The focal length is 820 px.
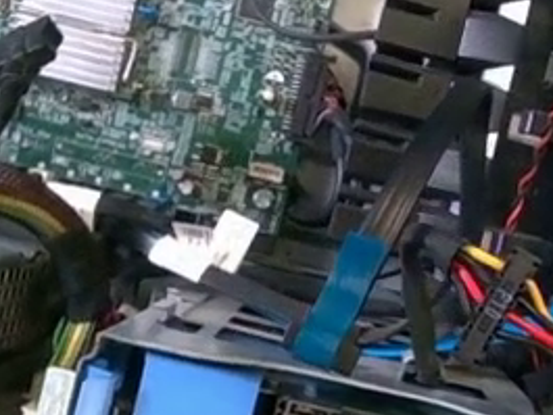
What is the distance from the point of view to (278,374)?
0.204 m

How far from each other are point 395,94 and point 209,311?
0.087 meters

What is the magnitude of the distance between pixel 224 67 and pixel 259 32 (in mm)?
20

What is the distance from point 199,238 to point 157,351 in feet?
0.247

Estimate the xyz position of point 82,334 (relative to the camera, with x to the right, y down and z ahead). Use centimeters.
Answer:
(-5.9, 3.9, 26.2)

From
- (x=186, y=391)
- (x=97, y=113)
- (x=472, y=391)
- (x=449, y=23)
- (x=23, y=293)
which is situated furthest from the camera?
(x=97, y=113)

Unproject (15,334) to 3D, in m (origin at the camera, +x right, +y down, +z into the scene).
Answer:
(-0.091, 0.045, 0.306)

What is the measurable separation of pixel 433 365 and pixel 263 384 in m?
0.042

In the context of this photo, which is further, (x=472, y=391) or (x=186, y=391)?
(x=472, y=391)

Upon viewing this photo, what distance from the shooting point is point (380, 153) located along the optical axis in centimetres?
25.0

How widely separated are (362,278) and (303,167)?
177 mm

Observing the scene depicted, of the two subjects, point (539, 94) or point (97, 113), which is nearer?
point (539, 94)

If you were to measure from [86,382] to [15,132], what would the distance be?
173 mm

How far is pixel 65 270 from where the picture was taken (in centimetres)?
26.2

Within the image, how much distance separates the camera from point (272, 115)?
1.079 feet

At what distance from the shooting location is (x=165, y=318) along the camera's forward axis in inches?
8.74

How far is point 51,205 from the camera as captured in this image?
0.860ft

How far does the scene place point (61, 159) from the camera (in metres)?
0.335

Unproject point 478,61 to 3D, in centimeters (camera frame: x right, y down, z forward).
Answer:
(6.1, -4.4, 24.4)

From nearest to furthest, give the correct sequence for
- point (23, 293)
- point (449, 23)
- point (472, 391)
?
point (472, 391) < point (449, 23) < point (23, 293)

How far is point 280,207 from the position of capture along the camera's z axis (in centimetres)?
32.9

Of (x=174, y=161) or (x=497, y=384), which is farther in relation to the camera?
(x=174, y=161)

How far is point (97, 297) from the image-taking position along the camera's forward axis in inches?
10.51
